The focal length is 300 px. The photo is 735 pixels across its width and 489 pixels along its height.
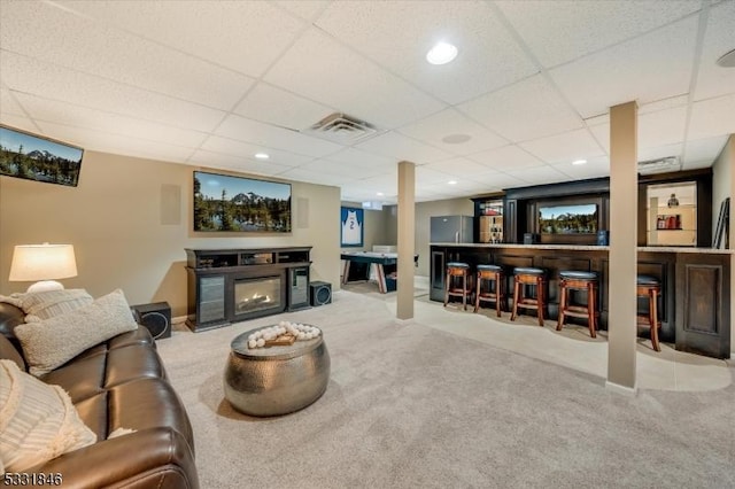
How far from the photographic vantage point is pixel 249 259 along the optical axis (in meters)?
4.73

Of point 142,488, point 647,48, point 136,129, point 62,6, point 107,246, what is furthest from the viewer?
point 107,246

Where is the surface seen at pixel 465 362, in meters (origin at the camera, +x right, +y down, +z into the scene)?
(0.97, 1.16, 2.98)

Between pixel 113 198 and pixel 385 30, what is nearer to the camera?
pixel 385 30

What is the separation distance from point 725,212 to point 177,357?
20.8 ft

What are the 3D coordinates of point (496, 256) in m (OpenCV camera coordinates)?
(2.20, 0.21, 5.15)

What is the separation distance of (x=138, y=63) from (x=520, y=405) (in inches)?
138

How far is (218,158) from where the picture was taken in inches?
166

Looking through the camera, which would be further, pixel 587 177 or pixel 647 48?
pixel 587 177

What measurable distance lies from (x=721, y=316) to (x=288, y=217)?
5795 millimetres

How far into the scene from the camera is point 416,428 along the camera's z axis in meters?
1.93

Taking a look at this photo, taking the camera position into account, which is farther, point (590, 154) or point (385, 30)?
point (590, 154)

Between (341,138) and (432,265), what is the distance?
338cm

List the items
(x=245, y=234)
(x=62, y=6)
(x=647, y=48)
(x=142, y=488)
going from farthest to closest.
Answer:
(x=245, y=234), (x=647, y=48), (x=62, y=6), (x=142, y=488)

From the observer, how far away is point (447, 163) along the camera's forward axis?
4.52 m

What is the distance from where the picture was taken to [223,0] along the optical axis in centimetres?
143

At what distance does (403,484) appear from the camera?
1.49 m

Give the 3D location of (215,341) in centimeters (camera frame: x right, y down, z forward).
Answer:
(-181, 115, 359)

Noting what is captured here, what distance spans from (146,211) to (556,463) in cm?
509

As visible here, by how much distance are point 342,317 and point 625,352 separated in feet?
10.8

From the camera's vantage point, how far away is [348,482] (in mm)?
1513

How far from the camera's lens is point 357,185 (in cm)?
631

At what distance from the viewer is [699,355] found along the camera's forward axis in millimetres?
3158
